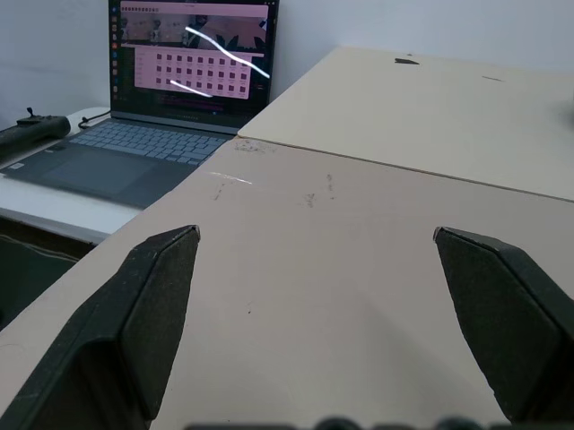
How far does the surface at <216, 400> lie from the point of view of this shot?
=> 10.1 cm
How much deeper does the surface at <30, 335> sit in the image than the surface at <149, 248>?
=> 4.6 cm
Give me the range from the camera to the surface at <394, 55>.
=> 55.3 cm
